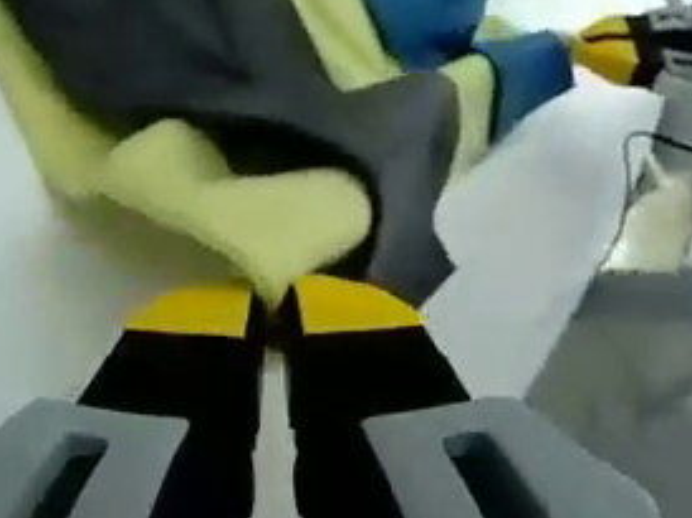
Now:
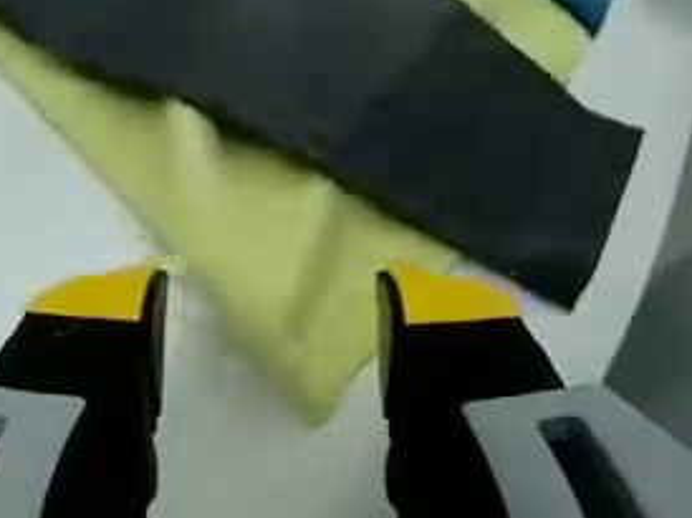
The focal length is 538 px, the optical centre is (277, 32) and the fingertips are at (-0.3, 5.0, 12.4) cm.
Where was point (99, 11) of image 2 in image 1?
[103, 36]
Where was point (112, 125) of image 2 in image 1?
[77, 157]
